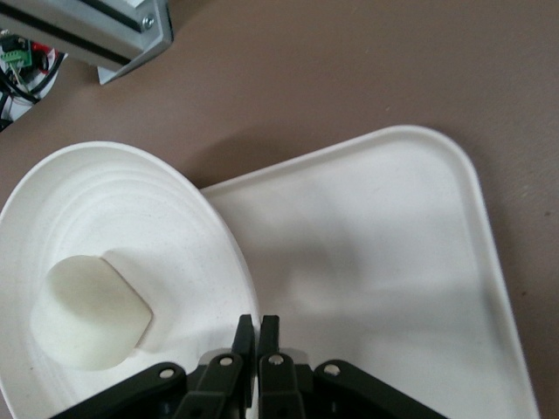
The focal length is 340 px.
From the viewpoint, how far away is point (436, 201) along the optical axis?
0.526ft

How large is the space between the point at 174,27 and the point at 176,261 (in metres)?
0.177

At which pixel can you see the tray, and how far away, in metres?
(376, 262), 0.174 metres

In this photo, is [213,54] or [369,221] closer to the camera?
[369,221]

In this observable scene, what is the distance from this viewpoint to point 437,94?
16.4cm

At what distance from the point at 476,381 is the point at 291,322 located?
0.311ft

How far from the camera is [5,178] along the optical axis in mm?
380

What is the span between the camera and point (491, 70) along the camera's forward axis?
0.504 ft

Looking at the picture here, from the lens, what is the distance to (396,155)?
169 millimetres

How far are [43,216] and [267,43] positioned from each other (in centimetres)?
17.9

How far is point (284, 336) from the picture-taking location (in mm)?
198

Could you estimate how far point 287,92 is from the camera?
204mm

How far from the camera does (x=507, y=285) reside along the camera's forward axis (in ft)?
0.491

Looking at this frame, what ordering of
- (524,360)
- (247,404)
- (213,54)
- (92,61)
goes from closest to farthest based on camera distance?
(247,404) < (524,360) < (213,54) < (92,61)

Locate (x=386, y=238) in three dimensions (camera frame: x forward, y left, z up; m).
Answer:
(0.171, -0.053, -0.014)

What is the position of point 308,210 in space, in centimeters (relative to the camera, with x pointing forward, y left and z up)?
(19.2, -1.5, 0.0)

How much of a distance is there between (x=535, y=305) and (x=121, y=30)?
0.976 feet

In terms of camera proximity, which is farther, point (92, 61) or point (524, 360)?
point (92, 61)
